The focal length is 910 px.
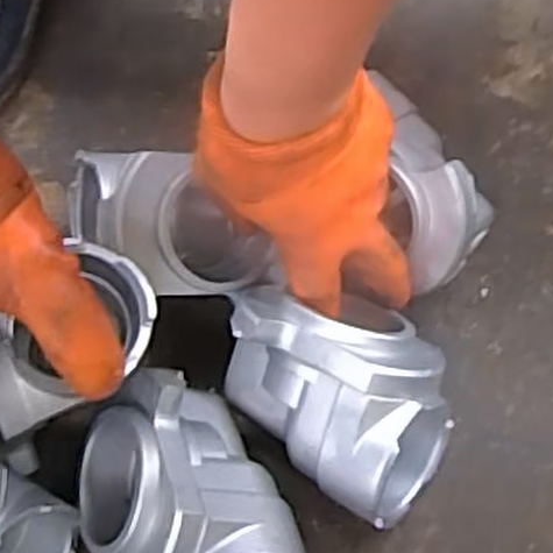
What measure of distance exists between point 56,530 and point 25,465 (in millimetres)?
39

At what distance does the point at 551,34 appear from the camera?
25.57 inches

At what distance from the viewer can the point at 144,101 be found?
0.62 m

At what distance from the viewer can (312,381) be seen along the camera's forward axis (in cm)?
45.5

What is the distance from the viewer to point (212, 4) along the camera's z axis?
67.6 cm

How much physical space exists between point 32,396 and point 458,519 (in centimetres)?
23.6

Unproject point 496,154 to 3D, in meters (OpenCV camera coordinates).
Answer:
(0.143, -0.080, 0.599)

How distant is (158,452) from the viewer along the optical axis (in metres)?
0.43

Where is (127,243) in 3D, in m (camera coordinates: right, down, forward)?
(-0.079, -0.017, 0.484)

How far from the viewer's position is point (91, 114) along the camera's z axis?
61.3cm

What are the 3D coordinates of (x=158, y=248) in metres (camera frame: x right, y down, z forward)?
(-0.063, -0.015, 0.490)

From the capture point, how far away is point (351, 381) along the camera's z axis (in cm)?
44.0

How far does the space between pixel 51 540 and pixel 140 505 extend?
0.08 m

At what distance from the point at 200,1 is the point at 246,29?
34.2cm

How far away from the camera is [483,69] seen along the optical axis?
0.64 metres

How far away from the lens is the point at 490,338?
0.54 m
